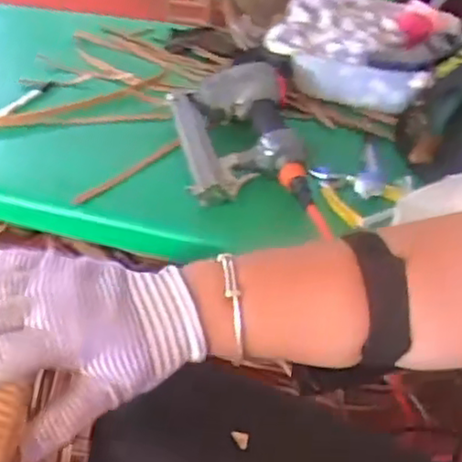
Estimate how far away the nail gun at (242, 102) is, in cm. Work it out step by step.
Edge pixels: (203, 79), (235, 195)
Actual size ≈ 13.2 cm
Size in the image = √((235 − 203)² + (195 − 79)²) = 120 px
Focal length ≈ 680 px
Depth = focal length × actual size ÷ size in the image = 680 × 13.2 ÷ 120 = 74.8 cm
